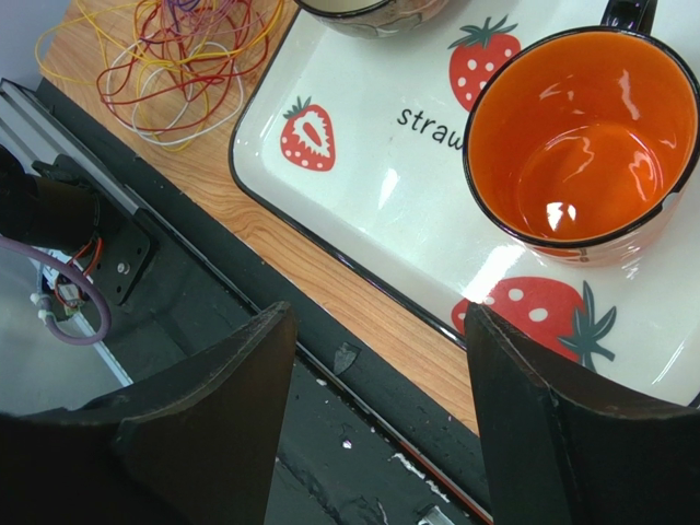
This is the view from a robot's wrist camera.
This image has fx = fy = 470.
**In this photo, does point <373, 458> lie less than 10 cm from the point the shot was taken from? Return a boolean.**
false

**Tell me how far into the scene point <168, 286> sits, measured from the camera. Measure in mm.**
Looks like 412 mm.

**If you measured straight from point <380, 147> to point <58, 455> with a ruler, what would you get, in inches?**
Best guess: 11.6 in.

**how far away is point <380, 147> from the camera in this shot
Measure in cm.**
Point <380, 147> sits about 32.3 cm away.

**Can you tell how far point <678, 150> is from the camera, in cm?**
17.3 cm or so.

